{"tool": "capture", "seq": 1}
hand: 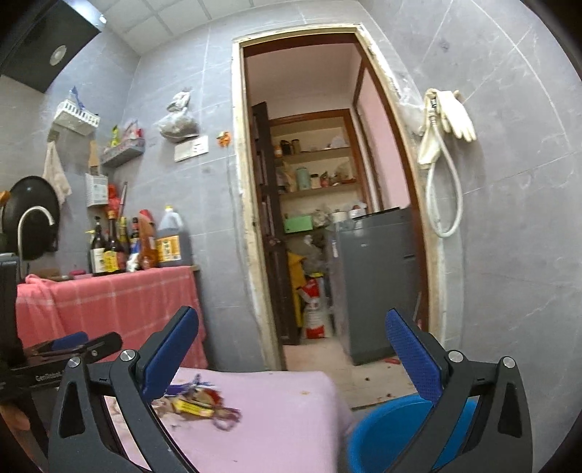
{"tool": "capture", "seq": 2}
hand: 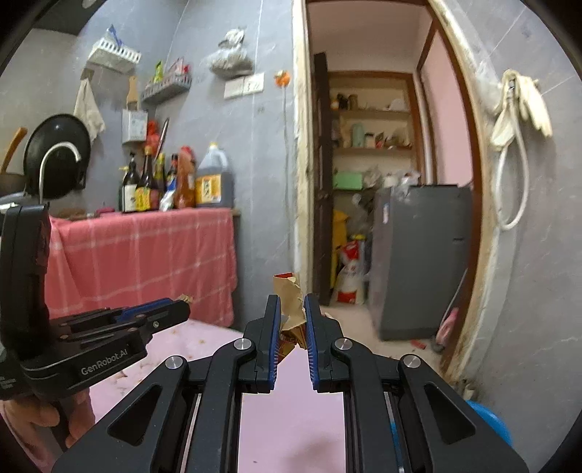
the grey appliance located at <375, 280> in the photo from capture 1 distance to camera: 1.1 m
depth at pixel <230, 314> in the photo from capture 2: 0.7 m
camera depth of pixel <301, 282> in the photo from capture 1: 1.7 m
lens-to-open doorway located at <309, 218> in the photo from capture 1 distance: 1.9 m
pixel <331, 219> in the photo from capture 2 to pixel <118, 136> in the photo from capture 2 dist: 1.4 m
